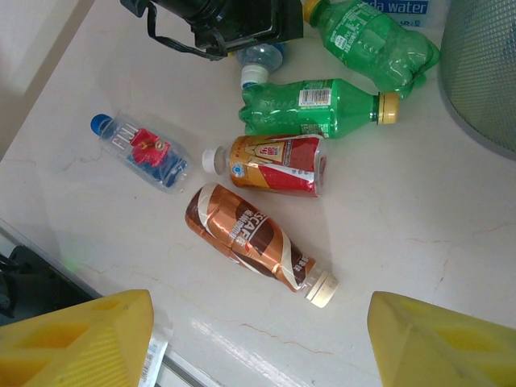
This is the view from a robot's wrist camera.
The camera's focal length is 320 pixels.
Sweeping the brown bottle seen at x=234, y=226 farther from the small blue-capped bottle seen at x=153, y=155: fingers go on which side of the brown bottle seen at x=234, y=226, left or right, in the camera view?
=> left
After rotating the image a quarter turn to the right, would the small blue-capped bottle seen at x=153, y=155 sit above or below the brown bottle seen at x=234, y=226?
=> above
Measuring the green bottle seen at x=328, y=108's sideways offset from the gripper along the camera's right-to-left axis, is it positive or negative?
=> negative
